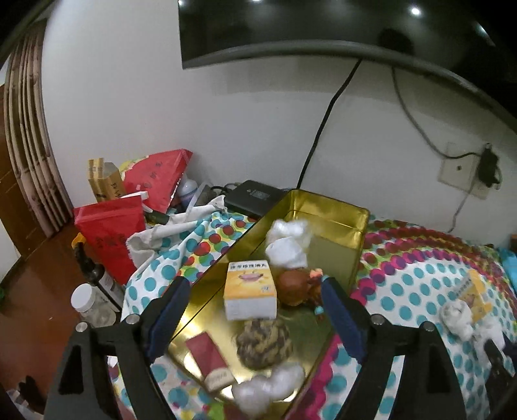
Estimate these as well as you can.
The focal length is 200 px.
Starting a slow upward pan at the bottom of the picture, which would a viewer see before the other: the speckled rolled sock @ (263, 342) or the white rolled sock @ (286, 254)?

the speckled rolled sock

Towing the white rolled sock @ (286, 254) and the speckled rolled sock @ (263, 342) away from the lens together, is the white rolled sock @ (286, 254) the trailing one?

no

